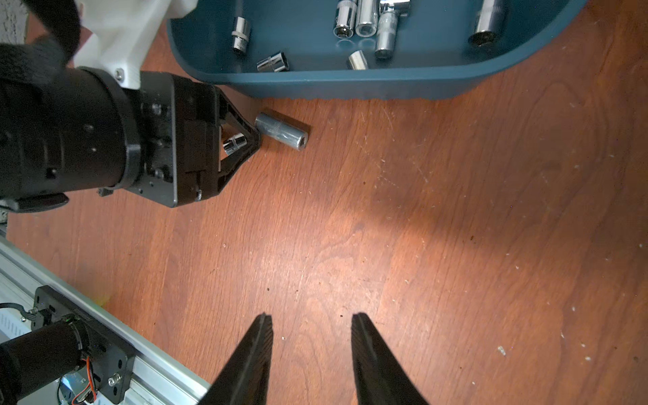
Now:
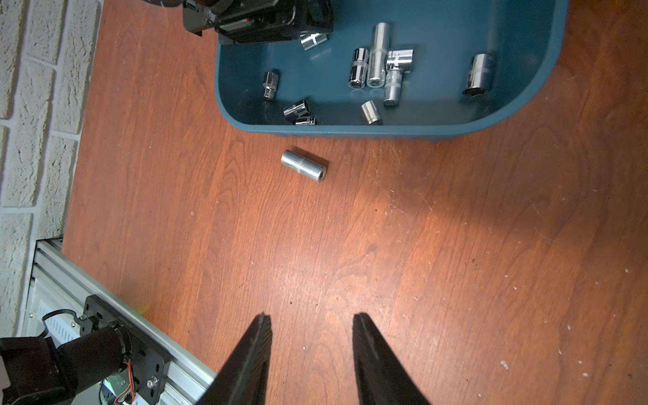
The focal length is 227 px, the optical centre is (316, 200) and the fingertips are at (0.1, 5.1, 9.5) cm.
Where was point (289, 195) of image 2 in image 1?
[265, 168]
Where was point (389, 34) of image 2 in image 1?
out of view
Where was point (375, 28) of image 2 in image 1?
out of view
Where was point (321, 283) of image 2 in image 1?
[301, 267]
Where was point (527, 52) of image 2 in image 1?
out of view
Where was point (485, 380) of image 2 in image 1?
[480, 367]
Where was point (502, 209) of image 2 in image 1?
[507, 179]
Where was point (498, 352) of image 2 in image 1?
[496, 336]
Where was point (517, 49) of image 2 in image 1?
out of view
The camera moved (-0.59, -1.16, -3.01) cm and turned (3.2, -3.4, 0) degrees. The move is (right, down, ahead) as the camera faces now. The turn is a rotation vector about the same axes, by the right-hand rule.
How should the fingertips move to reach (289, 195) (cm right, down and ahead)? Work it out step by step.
In image 1: (265, 168)
Lens distortion: small, but non-square pixels can throw off triangulation
Estimated depth ≈ 25.2 cm
Right of the camera = (x − centre x) × depth ÷ focal length = (289 − 316) × 25.2 ÷ 227 = -3.0 cm
Down from the camera = (y − centre y) × depth ÷ focal length = (195 − 200) × 25.2 ÷ 227 = -0.6 cm
Offset = (right, down, depth) − fingertips = (-3.0, -0.6, 25.2) − (0.1, 5.1, 9.5) = (-3.1, -5.7, 15.7) cm
Would closing now pinch that exact spot? no
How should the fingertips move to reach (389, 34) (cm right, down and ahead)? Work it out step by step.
In image 1: out of view, so can't triangulate
Estimated depth ≈ 20.5 cm
Right of the camera ≈ 6.6 cm
Down from the camera ≈ -14.0 cm
Offset = (right, down, depth) − fingertips = (6.6, -14.0, 20.5) − (0.1, 5.1, 9.5) = (6.5, -19.1, 11.0) cm
Would closing now pinch that exact spot? no
